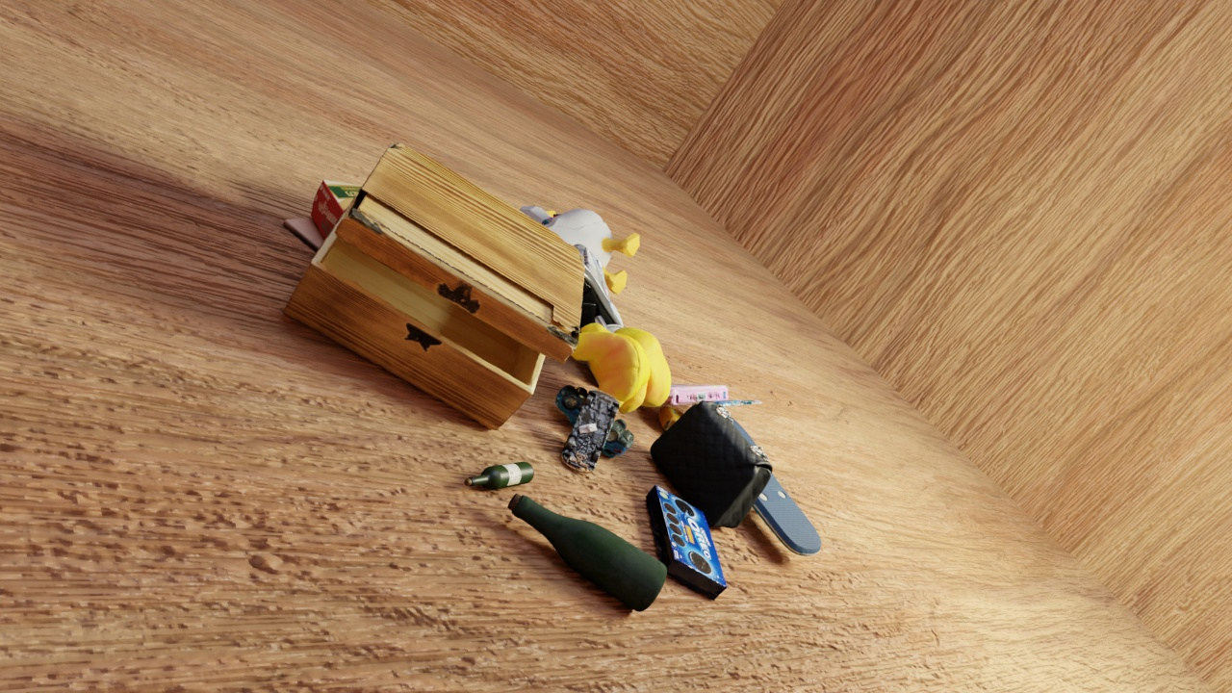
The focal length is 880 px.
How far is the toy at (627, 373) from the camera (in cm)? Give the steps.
Edges: (573, 358), (666, 358)
True size: about 12.8 cm
Size in the image = 666 - 573 = 93 px
Distance from the camera = focal length * true size / size in the image = 880 * 12.8 / 93 = 121.1 cm
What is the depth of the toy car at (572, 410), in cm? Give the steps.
Edges: (561, 387), (626, 451)
True size: about 12.0 cm
Size in the image = sqrt((626 - 561)^2 + (451 - 387)^2) = 91 px
Distance from the camera = focal length * true size / size in the image = 880 * 12.0 / 91 = 116.0 cm
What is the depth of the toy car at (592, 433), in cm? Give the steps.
Edges: (584, 388), (584, 472)
True size: about 10.6 cm
Size in the image = 472 - 388 = 84 px
Distance from the camera = focal length * true size / size in the image = 880 * 10.6 / 84 = 111.0 cm
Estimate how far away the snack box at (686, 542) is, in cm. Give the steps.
Edges: (654, 486), (714, 598)
True size: about 15.5 cm
Size in the image = sqrt((714 - 654)^2 + (598 - 486)^2) = 127 px
Distance from the camera = focal length * true size / size in the image = 880 * 15.5 / 127 = 107.4 cm
